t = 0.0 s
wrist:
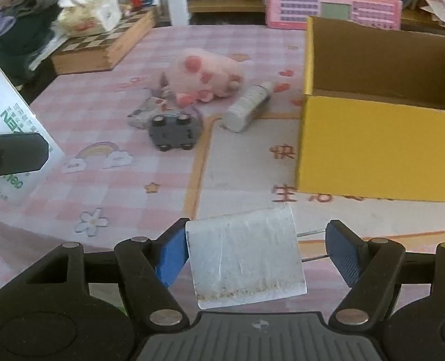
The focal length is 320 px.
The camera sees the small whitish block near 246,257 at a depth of 12.3 centimetres.
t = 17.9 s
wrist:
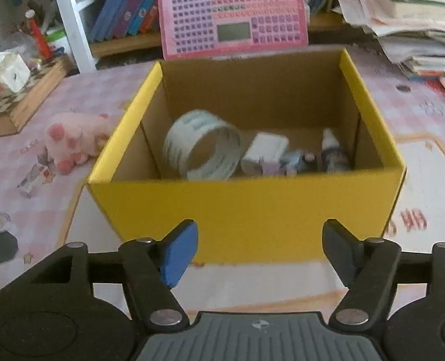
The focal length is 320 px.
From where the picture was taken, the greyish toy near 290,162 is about 32.5 centimetres away.
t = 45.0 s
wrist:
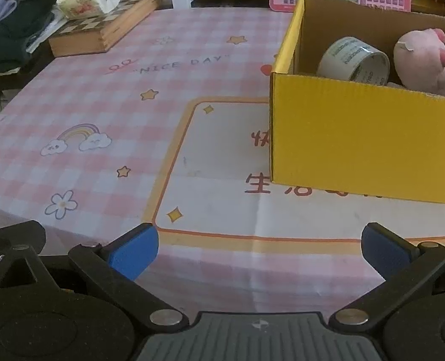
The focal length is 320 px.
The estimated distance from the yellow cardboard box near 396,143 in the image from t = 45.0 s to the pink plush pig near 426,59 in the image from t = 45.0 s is 14.7 centimetres.
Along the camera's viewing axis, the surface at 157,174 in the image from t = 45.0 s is 32.1 centimetres out.
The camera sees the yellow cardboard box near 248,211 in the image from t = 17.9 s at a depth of 23.4 centimetres.
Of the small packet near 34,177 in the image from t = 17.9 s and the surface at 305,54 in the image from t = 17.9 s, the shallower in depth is the surface at 305,54 in the image from t = 17.9 s.
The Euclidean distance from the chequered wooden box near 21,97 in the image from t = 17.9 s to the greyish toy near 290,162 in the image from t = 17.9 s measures 57.9 centimetres.
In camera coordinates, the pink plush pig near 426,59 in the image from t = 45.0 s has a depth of 27.5 centimetres.
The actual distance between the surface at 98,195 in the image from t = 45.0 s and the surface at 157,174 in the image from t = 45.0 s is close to 6.7 centimetres.
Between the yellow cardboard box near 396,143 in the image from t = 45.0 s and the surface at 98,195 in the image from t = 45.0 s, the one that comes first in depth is the yellow cardboard box near 396,143 in the image from t = 45.0 s.
